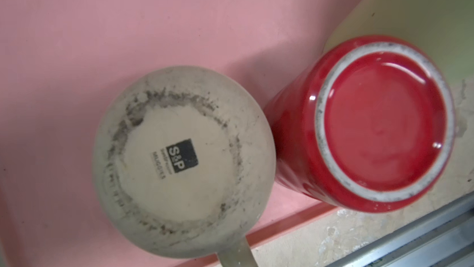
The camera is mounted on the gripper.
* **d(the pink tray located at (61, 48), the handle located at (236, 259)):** 20 centimeters.
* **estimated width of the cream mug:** 8 centimeters.
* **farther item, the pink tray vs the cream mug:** The pink tray.
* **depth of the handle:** 10 centimeters.
